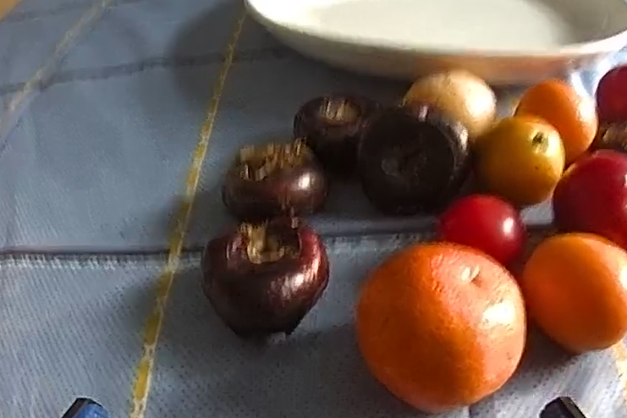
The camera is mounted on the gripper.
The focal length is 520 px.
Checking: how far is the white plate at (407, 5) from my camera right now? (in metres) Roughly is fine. 0.34 m
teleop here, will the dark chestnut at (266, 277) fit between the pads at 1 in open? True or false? false
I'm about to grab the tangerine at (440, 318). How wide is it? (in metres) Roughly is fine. 0.05 m
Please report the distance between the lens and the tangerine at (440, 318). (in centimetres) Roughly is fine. 12 cm
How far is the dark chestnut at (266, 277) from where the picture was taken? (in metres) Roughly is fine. 0.16 m
